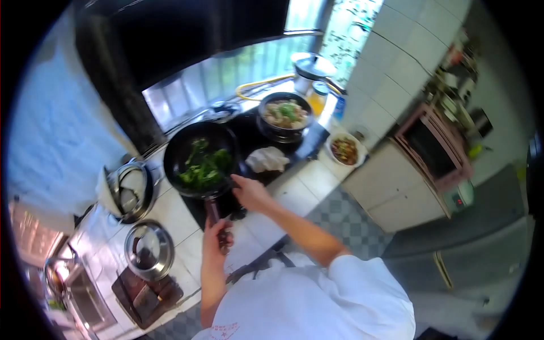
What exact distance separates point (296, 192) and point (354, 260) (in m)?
0.43

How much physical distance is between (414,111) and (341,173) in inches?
19.49

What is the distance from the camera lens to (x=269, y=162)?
625mm

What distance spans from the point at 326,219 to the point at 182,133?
1.27m

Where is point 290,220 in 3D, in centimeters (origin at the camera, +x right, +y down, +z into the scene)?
(3.4, 9.9, 37.1)

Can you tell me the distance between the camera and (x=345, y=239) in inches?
53.48

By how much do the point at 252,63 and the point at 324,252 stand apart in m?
0.99

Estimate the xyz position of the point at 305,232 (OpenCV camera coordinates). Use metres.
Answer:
(0.067, 0.128, 0.368)

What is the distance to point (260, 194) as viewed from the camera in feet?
1.29

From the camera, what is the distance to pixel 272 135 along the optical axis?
0.75 metres

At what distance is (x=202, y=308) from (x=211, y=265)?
12.6 cm

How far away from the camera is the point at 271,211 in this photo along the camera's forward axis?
37.4 cm

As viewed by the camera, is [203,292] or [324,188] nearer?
[203,292]

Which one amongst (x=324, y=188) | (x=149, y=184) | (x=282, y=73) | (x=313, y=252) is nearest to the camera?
(x=313, y=252)

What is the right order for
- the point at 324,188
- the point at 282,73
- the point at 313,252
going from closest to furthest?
the point at 313,252 → the point at 324,188 → the point at 282,73

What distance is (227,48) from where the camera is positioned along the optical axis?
2.057ft

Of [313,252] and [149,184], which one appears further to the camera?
[149,184]

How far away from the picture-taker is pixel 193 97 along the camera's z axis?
2.504 ft

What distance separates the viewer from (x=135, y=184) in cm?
50.6

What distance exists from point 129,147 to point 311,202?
82.5cm

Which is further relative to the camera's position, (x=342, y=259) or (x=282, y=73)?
(x=282, y=73)

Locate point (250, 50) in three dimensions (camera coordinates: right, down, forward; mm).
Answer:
(-134, -682, 769)

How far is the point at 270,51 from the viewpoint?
2.809 feet
